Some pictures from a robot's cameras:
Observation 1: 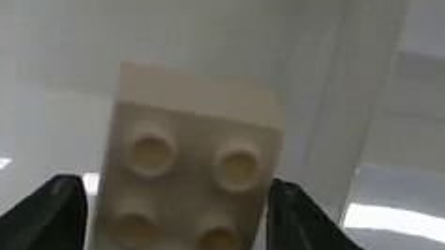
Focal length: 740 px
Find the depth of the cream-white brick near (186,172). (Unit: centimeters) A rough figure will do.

13

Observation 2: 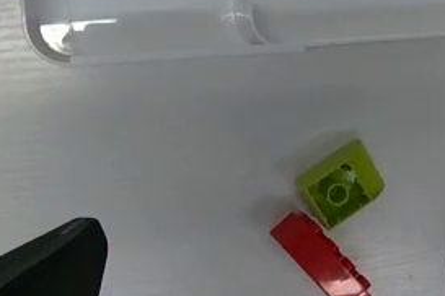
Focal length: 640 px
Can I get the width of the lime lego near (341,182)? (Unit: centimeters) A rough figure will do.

5

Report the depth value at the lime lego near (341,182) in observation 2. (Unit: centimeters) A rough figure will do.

37

